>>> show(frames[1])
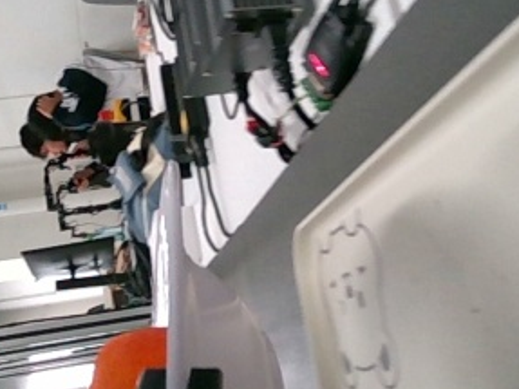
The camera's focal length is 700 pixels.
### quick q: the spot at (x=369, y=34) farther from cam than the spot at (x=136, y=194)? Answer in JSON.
{"answer": false}

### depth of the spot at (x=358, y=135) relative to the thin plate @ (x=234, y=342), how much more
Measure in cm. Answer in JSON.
{"answer_cm": 22.3}

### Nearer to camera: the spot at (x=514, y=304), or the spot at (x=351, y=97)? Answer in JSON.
{"answer": "spot at (x=514, y=304)"}

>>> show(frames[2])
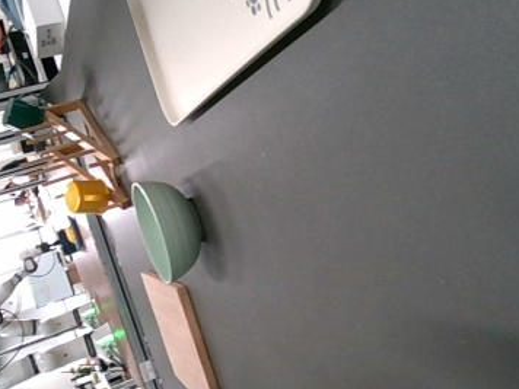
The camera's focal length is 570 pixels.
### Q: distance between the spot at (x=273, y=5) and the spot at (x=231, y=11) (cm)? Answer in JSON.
{"answer_cm": 6.8}

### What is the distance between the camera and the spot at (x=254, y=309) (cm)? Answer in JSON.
{"answer_cm": 60.3}

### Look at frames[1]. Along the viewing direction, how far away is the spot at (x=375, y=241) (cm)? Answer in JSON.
{"answer_cm": 38.2}

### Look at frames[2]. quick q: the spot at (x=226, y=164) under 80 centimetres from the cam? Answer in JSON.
{"answer": true}

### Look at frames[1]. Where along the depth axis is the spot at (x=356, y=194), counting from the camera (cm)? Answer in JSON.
{"answer_cm": 39.6}

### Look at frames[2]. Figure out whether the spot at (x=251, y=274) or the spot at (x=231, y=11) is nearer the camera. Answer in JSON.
{"answer": "spot at (x=231, y=11)"}

